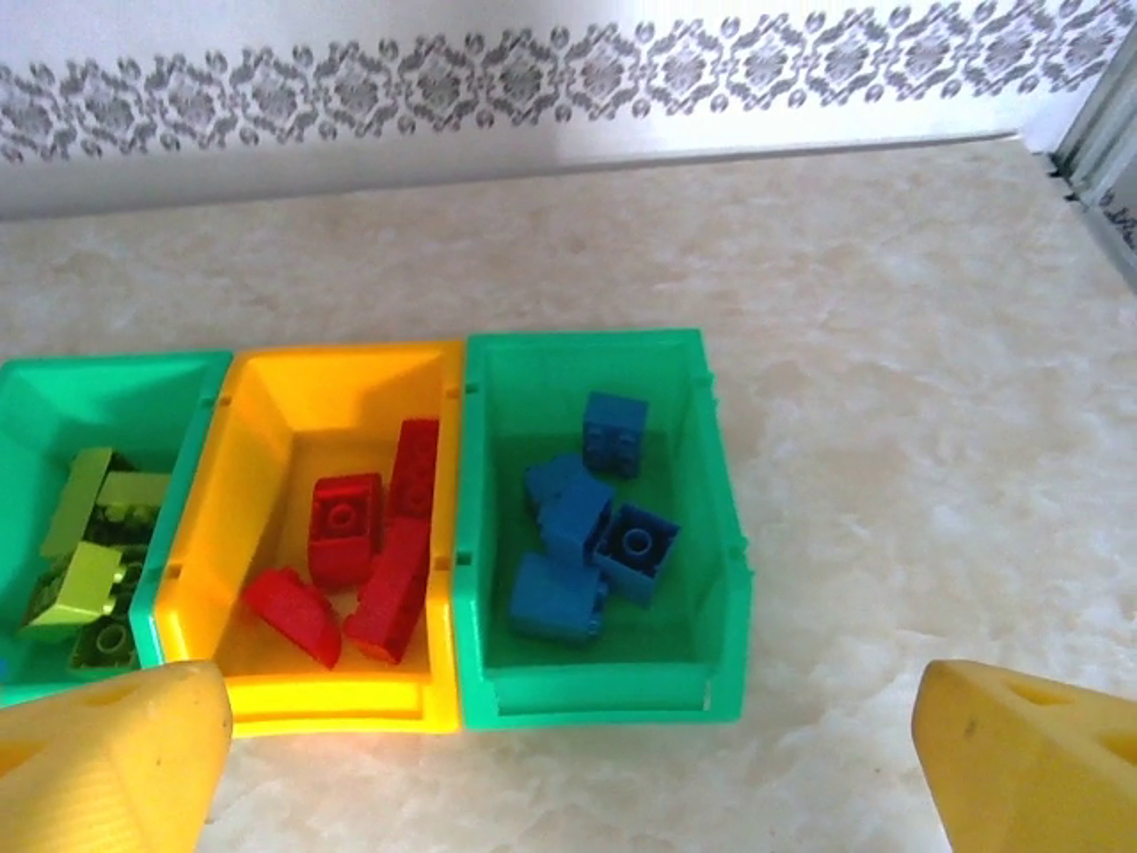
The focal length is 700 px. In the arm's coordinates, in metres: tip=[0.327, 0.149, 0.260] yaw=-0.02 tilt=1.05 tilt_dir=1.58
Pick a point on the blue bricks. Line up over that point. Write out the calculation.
Blue bricks: at (578, 534)
Going straight down, the gripper lands at: (603, 844)
Error right in the picture ≈ -0.007 m
Error up in the picture ≈ 0.116 m
Picture right, in the arm's axes = (cos(yaw), sin(yaw)) = (cos(-0.02), sin(-0.02)) = (1.000, -0.020)
Picture up, in the arm's axes = (-sin(yaw), cos(yaw)) = (0.020, 1.000)
Move = error right × picture right + error up × picture up = -0.007 × (1.000, -0.020) + 0.116 × (0.020, 1.000) = (-0.005, 0.116) m
Goal = tip + move = (0.327, 0.149) + (-0.005, 0.116) = (0.322, 0.265) m
Distance to move = √((-0.005)² + 0.116²) = 0.116 m
Already lined up (within 0.02 m)? 0.116 ≥ 0.02, so no
